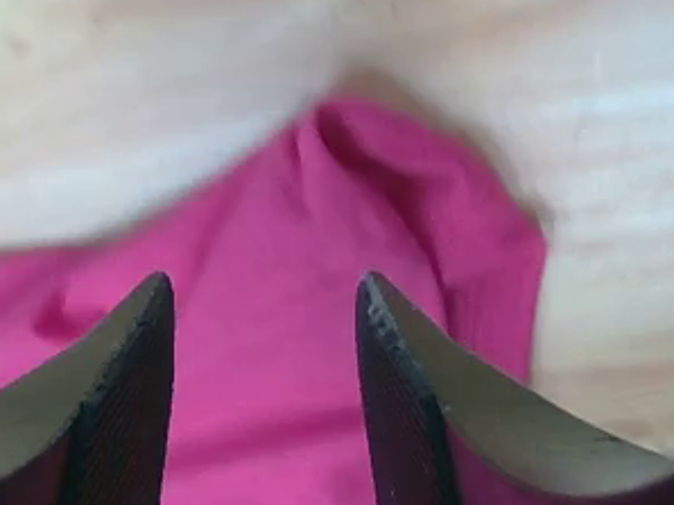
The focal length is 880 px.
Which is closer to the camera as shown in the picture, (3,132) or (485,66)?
(485,66)

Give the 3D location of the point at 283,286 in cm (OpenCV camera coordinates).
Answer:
(-1.6, 1.0, 26.5)

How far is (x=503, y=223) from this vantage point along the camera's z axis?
0.814ft

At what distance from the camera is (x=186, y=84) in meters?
0.265

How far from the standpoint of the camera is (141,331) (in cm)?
11.3

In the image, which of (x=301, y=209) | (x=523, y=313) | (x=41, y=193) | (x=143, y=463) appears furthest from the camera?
(x=41, y=193)

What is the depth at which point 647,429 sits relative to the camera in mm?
280

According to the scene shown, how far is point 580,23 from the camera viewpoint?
0.779 feet

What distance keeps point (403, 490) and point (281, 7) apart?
17.9cm

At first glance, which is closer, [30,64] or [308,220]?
[308,220]

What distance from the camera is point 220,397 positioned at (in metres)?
0.297

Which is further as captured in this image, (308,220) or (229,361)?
(229,361)

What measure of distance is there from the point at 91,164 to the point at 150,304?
0.552ft

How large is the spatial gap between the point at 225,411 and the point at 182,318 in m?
0.041

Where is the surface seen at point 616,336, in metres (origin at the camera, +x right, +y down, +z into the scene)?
(0.083, 0.024, 0.270)

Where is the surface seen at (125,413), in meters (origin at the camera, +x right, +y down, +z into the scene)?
(-0.024, 0.018, 0.100)

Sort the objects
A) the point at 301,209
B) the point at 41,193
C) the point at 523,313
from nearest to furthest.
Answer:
the point at 301,209, the point at 523,313, the point at 41,193

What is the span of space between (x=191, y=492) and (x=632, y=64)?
20.3 cm

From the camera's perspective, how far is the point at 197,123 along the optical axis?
0.269 meters

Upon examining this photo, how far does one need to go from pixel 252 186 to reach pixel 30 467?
7.38 inches

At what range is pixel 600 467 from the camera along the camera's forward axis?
73 mm

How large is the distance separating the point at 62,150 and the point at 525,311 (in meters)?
0.155

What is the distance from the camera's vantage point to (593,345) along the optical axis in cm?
27.3
